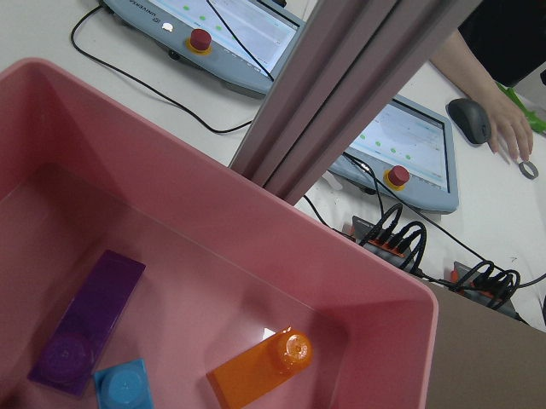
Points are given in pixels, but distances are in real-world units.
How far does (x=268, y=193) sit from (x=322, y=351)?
156 mm

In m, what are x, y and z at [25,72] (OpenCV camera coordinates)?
(-0.157, -0.086, 0.250)

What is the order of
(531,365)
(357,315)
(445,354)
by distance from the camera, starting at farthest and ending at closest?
(531,365), (445,354), (357,315)

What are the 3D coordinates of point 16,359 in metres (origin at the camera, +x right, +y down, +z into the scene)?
(-0.166, 0.099, 0.255)

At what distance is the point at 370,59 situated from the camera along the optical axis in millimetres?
207

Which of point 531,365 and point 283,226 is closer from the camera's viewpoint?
point 283,226

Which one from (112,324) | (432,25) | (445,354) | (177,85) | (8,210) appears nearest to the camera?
(432,25)

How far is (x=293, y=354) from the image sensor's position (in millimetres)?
269

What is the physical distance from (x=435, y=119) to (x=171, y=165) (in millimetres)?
587

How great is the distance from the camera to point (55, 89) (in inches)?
10.42

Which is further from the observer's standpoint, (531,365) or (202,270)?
(531,365)

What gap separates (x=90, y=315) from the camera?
0.250 m

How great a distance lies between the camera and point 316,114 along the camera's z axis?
0.248 meters

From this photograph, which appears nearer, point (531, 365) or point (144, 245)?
point (144, 245)

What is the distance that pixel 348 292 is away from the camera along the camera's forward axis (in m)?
0.318

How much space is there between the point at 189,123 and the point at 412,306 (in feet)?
1.240

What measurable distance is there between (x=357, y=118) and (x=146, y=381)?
20.8 centimetres

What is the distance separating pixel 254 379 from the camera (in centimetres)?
27.7

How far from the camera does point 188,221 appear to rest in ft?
1.062

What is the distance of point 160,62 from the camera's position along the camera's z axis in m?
0.573

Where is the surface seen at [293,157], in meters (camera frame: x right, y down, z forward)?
(0.014, -0.035, 0.280)

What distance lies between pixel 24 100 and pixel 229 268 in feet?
0.639

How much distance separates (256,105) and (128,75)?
18.6cm
